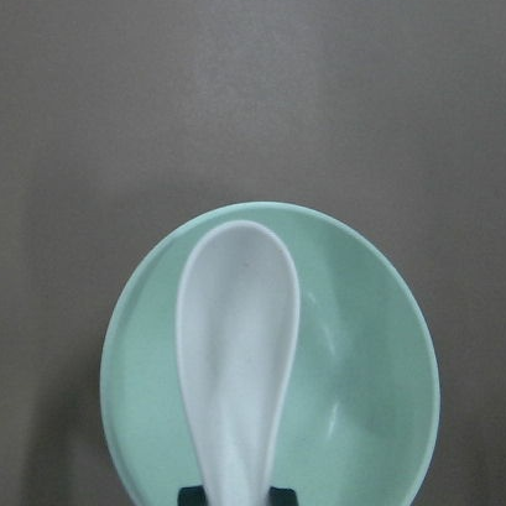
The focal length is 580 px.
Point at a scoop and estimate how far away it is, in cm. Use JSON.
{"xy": [239, 302], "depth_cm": 17.1}
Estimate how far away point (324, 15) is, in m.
0.345
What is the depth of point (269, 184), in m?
0.302
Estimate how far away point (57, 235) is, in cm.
26.6
